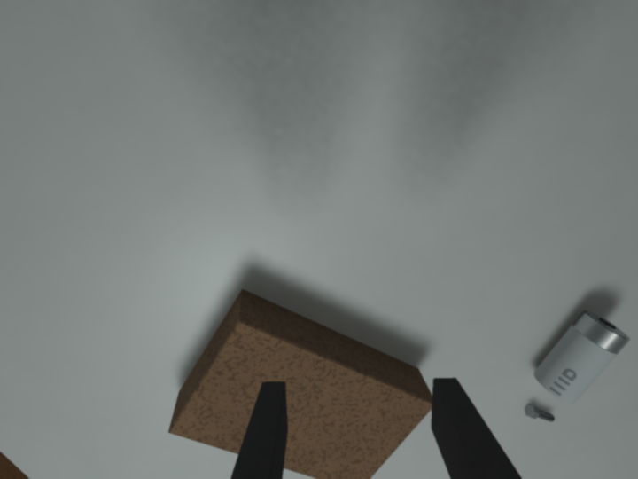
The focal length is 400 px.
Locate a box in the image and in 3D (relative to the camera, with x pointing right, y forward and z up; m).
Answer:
(324, 385), at (0.003, 0.203, -0.073)

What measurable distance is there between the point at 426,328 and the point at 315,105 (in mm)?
140

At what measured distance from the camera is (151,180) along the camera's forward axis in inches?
7.12

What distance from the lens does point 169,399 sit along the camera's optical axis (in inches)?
9.09

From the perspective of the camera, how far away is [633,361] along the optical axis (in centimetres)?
26.6

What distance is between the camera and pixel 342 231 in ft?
0.664

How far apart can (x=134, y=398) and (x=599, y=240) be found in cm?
27.6

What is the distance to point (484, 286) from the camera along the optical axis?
0.227 metres

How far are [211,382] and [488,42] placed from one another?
20.0 cm

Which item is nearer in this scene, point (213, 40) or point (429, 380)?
point (213, 40)

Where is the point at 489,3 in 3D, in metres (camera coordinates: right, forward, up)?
(0.072, 0.169, 0.099)

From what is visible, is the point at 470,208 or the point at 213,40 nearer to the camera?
the point at 213,40

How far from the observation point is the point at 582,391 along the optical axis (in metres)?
0.234

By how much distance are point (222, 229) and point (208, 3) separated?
0.095 m

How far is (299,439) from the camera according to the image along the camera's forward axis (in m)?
0.216

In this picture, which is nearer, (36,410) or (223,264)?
(223,264)

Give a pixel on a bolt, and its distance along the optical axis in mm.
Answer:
[535,412], 263 mm

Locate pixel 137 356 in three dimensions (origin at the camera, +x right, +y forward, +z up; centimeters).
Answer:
(-9.8, 21.7, -6.3)

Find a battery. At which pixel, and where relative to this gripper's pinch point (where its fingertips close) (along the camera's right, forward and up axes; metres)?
(580, 357), offset (0.136, 0.098, -0.013)

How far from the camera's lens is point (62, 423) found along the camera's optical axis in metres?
0.228
